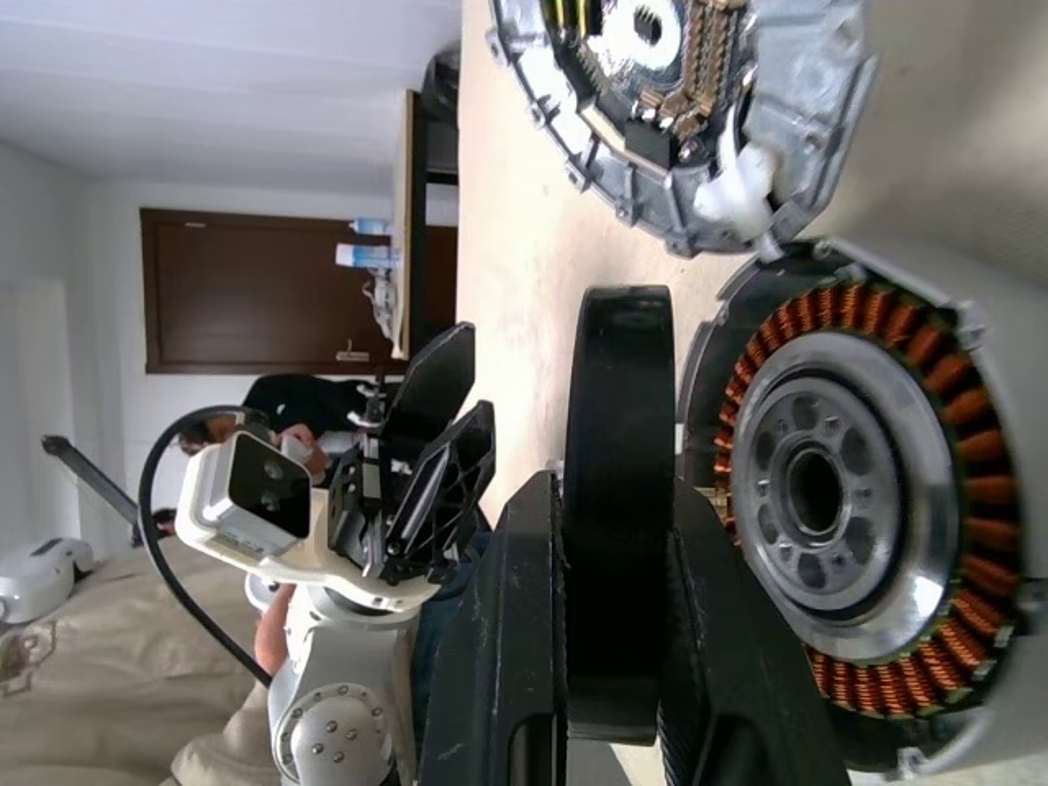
Question: From this vantage point, how far off is the black spoked rotor? Reply in plain English.
Answer: By my estimate, the black spoked rotor is 7.6 cm from the camera.

Question: Give the true size of the black spoked rotor along its longest axis. Reply in plain English.
Answer: Lengthwise, the black spoked rotor comes in at around 5.9 cm.

Question: how far the silver hub from the black spoked rotor
Reply in plain English.
Answer: The real-world distance between the silver hub and the black spoked rotor is approximately 6.3 cm.

